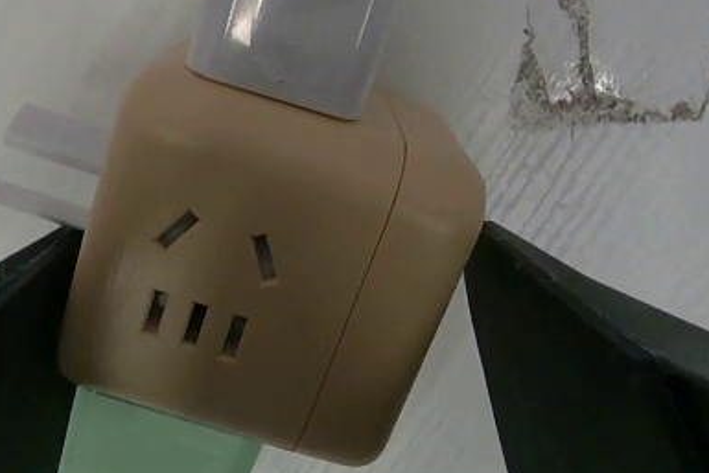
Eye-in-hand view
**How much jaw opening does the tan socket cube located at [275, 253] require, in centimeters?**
5.6cm

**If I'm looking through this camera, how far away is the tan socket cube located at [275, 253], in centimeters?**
10.8cm

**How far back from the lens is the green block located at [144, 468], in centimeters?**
14.3cm

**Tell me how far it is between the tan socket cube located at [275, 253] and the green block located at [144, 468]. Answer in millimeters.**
65mm

